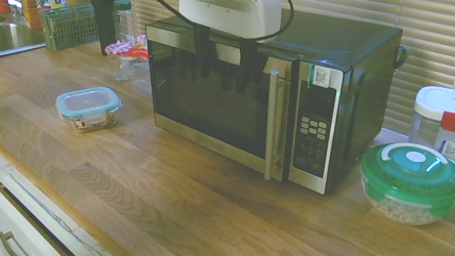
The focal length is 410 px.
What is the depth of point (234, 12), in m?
0.623
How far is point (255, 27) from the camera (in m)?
0.600
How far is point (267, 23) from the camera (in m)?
0.587
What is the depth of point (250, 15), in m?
0.601
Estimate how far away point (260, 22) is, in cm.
58.6
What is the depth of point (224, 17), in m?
0.640
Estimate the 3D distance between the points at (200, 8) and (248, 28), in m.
0.110
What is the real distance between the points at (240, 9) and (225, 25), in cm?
4.1
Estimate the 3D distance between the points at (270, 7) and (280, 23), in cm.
3.4
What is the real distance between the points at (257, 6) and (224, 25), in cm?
8.1
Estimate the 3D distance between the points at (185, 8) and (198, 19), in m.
0.034
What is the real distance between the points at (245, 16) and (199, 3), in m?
0.105
